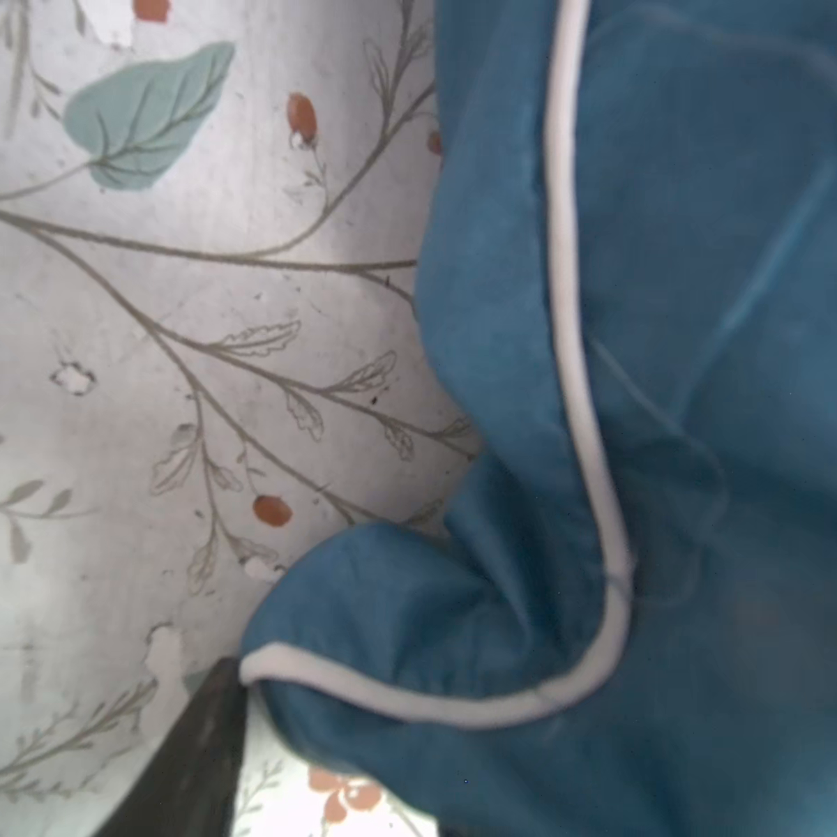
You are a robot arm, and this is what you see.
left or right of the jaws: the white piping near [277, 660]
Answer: The side of the gripper that the white piping near [277, 660] is on is the left.
